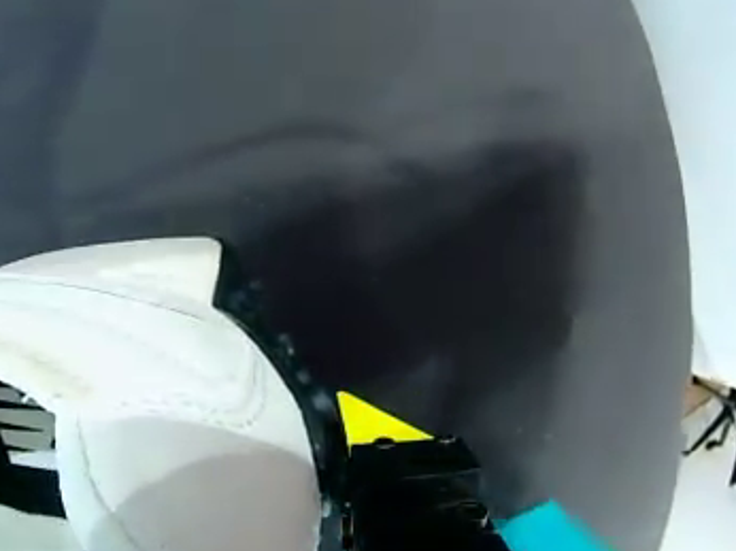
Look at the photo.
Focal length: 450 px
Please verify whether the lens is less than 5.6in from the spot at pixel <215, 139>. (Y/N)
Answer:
N
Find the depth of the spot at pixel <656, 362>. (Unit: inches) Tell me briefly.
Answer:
Estimated at 16.8in.
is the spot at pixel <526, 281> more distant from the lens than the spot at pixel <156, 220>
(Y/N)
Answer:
Y
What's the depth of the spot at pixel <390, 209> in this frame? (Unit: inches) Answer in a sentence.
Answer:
The depth is 13.2in.
